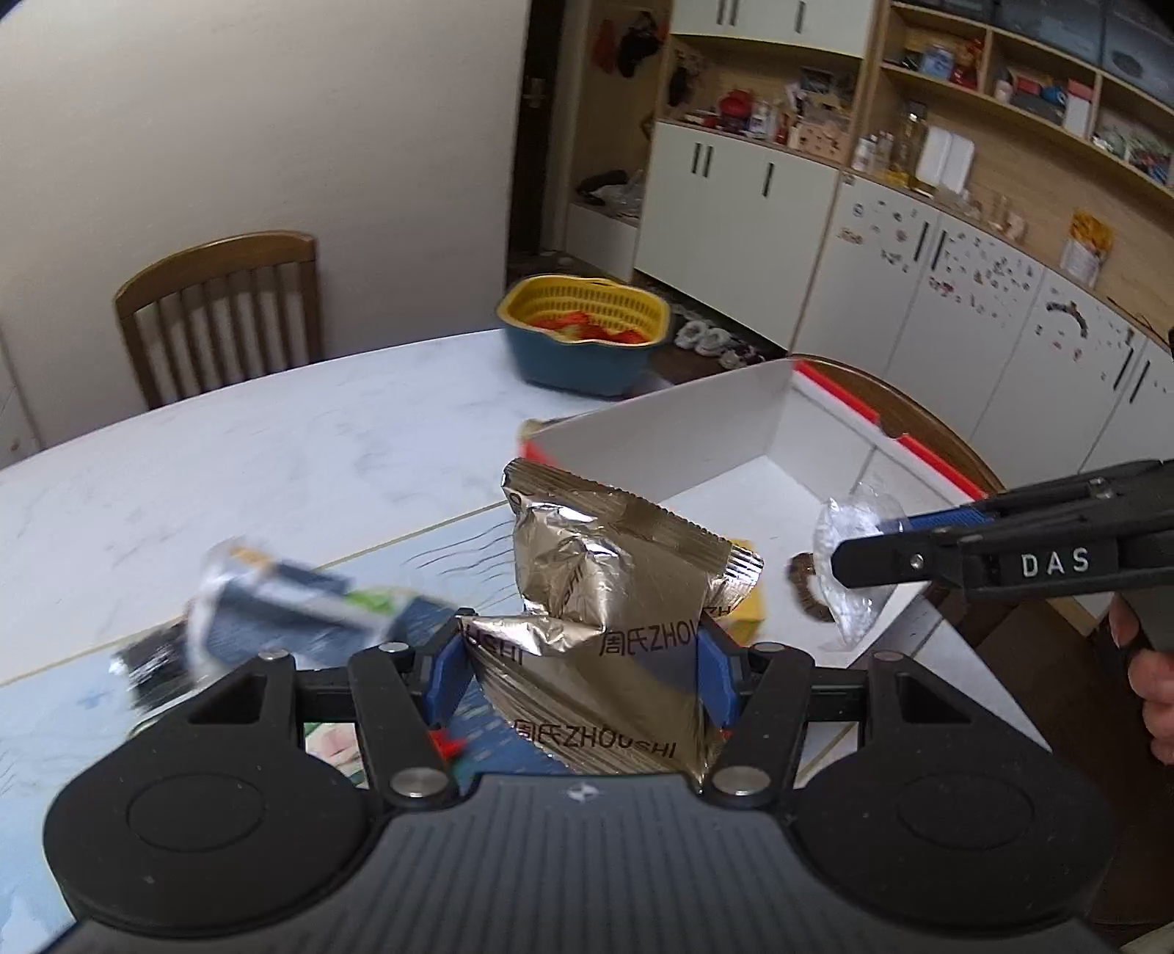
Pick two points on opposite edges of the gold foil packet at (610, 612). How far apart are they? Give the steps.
Real size ≈ 7.4 cm
Opposite edges: (567, 764), (643, 499)
Apparent size = √((643 − 567)² + (764 − 499)²) = 276 px
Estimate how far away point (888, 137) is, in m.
1.507
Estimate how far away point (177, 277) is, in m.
0.807
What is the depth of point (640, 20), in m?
2.194
